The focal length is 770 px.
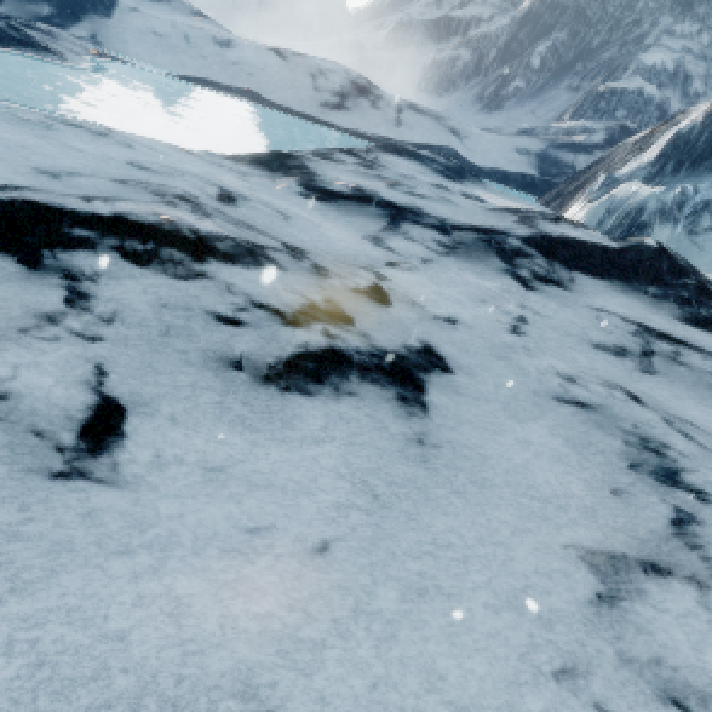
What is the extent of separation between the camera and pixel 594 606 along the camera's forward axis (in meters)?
4.51

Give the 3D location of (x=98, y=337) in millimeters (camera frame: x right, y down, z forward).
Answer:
(-1821, -111, 5356)

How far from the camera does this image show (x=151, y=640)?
309 centimetres

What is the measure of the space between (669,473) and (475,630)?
3.68m

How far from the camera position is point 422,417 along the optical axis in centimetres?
649

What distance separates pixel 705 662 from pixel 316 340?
12.5 ft

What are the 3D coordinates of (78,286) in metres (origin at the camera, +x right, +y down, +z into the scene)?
(-2.19, -0.52, 6.02)

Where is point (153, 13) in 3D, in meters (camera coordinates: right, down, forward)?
(-11.29, -18.63, 43.90)

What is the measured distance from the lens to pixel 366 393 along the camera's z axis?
6.37 metres

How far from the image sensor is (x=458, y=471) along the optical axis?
580 centimetres

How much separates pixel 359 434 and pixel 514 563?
150 centimetres

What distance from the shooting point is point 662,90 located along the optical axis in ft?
191

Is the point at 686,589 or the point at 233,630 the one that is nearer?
the point at 233,630

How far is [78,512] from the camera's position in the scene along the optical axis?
3667 millimetres

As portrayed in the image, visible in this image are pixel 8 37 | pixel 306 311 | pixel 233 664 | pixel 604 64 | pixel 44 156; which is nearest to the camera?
pixel 233 664

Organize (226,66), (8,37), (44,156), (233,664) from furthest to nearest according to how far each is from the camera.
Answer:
1. (226,66)
2. (8,37)
3. (44,156)
4. (233,664)

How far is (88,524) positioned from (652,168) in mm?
26271

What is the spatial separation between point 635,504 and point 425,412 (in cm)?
181

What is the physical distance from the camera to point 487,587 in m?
4.39

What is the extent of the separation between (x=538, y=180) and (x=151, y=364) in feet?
123

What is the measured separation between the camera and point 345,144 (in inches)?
1428

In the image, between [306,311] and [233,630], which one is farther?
[306,311]

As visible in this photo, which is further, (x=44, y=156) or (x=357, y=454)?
(x=44, y=156)
